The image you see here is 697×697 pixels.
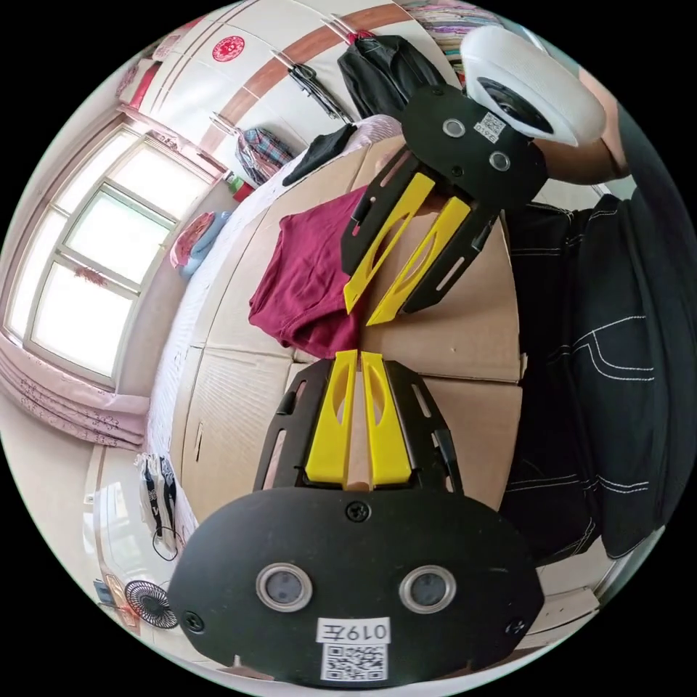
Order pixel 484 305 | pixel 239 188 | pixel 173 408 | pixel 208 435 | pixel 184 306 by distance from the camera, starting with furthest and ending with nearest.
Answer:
pixel 239 188, pixel 184 306, pixel 173 408, pixel 208 435, pixel 484 305

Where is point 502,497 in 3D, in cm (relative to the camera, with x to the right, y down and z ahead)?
(12.6, 12.2, 12.0)

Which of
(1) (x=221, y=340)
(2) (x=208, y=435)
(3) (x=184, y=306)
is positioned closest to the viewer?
(2) (x=208, y=435)

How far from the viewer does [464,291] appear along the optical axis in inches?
7.58

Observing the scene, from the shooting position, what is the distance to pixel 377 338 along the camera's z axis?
0.236 metres

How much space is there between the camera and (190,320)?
1052 millimetres

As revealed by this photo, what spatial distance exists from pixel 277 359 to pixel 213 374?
32.6cm

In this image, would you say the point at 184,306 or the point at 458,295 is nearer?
the point at 458,295

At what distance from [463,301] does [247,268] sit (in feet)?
2.138

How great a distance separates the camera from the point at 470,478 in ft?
0.467

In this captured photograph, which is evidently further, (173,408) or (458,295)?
(173,408)

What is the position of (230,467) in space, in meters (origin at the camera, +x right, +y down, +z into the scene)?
(-0.248, 0.230, 0.334)

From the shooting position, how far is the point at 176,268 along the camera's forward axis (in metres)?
1.638

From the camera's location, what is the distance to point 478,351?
171mm

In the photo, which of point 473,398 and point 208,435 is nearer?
point 473,398

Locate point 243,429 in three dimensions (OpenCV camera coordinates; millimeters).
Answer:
(-202, 140, 334)

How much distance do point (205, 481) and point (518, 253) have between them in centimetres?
76.3

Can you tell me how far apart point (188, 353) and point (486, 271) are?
1.101m

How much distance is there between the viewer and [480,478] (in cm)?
13.8

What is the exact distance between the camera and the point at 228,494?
12.54 inches

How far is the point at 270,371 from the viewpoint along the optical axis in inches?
13.01

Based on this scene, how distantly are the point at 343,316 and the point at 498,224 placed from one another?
23.0 cm

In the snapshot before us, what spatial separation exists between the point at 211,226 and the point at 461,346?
241.2cm
